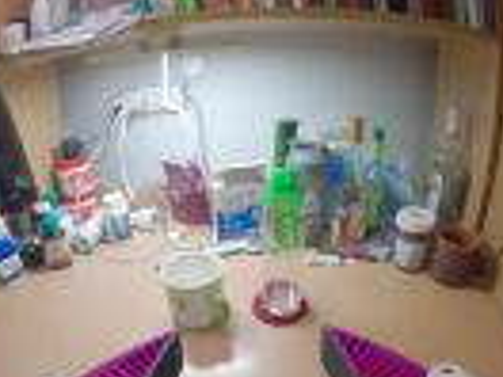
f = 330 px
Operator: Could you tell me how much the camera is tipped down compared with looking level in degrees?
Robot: 21 deg
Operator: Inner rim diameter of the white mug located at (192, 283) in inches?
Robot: 3.5 inches
